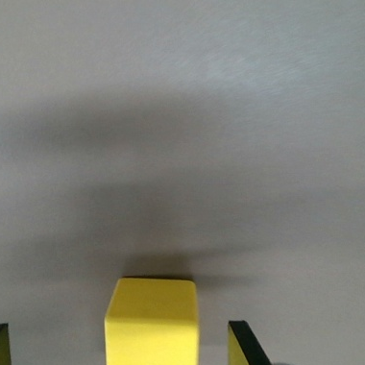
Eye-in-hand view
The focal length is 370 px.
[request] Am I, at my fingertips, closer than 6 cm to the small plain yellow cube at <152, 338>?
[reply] yes
